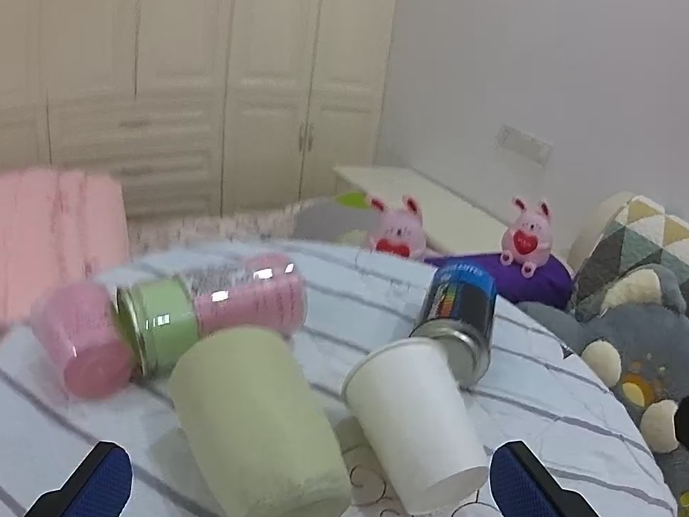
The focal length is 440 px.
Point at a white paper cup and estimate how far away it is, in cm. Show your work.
Pixel: (405, 398)
Opposite edges: (371, 445), (464, 407)
Size in the image = sqrt((464 - 371)**2 + (445 - 407)**2) = 100 px
Real size ~ 5.8 cm
Distance from the camera = focal length * real size / size in the image = 440 * 5.8 / 100 = 25.5 cm
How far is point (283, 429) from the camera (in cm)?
20.1
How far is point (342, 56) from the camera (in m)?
1.780
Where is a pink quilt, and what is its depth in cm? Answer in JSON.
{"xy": [5, 239], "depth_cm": 81.7}
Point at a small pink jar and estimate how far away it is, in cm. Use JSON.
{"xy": [72, 322], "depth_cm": 26.1}
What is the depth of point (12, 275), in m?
0.719
